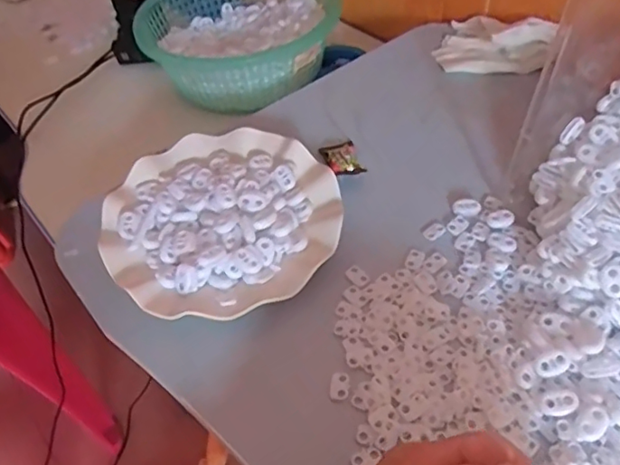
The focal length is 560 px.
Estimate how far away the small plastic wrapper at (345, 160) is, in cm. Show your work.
Edge pixels: (318, 149), (367, 171)
True size ≈ 4.7 cm
Size in pixels = √((367 − 318)² + (171 − 149)²) = 54 px
Depth = focal length × true size ÷ size in pixels = 560 × 4.7 ÷ 54 = 48.7 cm
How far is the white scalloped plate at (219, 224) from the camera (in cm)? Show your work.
Edge pixels: (100, 224), (342, 224)
True size ≈ 19.0 cm
Size in pixels = 342 − 100 = 242 px
Depth = focal length × true size ÷ size in pixels = 560 × 19.0 ÷ 242 = 44.0 cm
